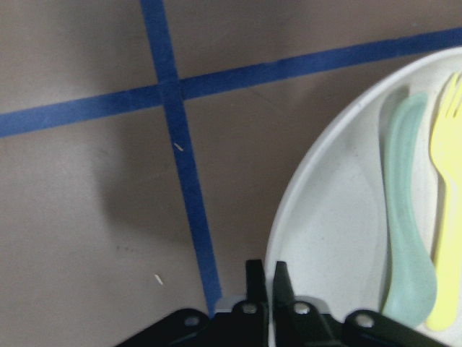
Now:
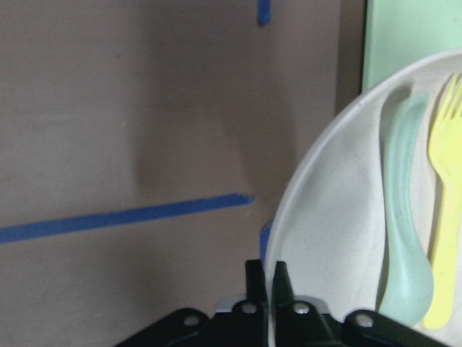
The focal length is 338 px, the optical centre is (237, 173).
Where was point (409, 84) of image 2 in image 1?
moved
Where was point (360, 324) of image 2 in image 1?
on the gripper
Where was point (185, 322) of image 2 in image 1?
on the gripper
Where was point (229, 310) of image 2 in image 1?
on the gripper
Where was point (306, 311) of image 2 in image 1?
on the gripper
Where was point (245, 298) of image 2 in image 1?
on the gripper
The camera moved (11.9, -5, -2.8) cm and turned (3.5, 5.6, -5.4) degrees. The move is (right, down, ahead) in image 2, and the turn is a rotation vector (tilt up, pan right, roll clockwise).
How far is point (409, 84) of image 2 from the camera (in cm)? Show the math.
Match in image 1: it moved, so can't triangulate
Depth ~ 17.3 cm
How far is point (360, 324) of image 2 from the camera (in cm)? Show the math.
Match in image 1: it moves with the camera, so can't triangulate
Depth ~ 10.4 cm
